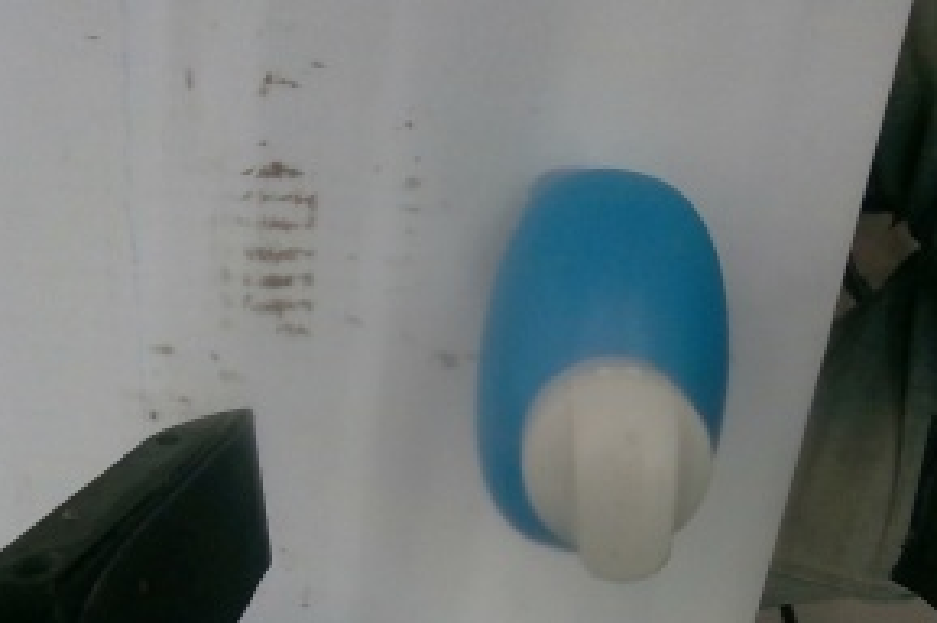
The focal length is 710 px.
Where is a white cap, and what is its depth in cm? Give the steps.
Location: (614, 436)
Endpoints: (544, 389), (679, 524)
Size in the image = √((679 − 544)² + (524 − 389)²) = 191 px
Physical size ≈ 3.3 cm
Distance from the camera = focal length × physical size / size in the image = 710 × 3.3 / 191 = 12.3 cm
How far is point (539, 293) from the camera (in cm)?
14.2
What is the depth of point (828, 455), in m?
0.46
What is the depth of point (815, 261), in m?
0.29
